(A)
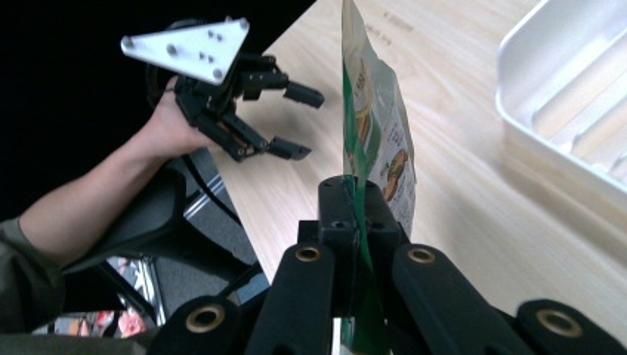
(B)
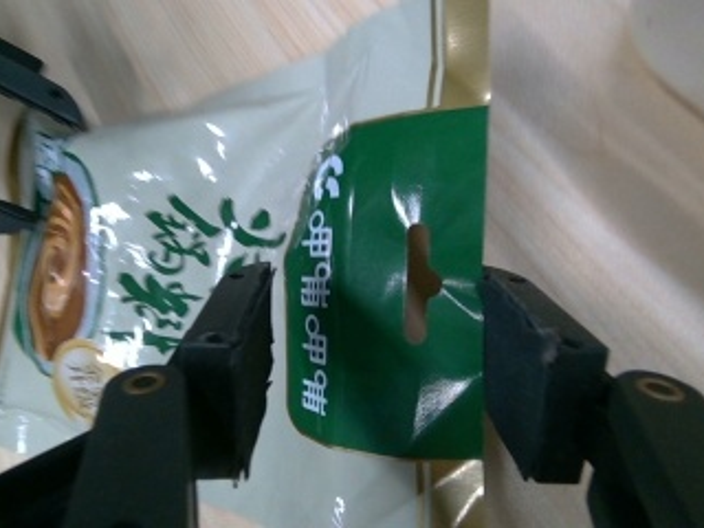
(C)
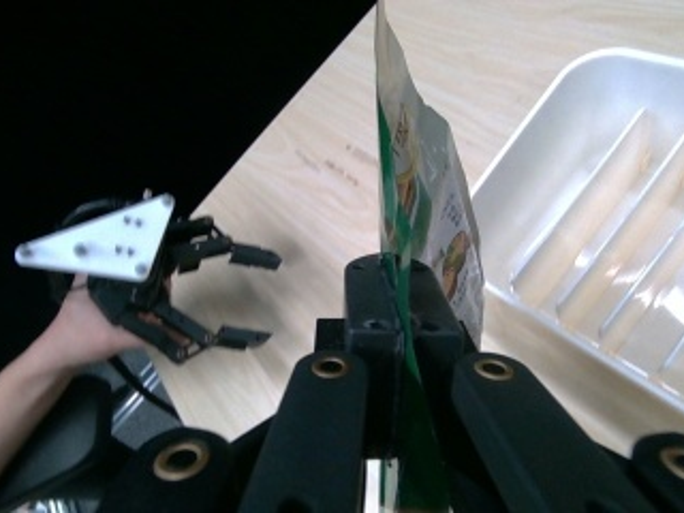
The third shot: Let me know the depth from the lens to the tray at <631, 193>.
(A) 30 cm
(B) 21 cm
A
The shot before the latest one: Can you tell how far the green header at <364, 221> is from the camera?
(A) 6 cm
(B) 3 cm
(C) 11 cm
C
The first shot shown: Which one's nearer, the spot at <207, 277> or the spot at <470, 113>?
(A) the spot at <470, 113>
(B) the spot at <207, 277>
A
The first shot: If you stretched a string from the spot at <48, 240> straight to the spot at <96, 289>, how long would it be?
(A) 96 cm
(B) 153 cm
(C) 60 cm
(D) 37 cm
A
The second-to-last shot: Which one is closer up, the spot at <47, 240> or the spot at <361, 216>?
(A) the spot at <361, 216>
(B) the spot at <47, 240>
A
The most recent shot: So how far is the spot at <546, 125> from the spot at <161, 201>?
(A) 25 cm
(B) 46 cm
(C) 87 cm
A
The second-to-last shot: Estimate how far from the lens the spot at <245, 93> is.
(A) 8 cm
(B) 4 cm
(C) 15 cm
C
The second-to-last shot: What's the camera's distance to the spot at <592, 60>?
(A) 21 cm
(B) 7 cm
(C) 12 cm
C
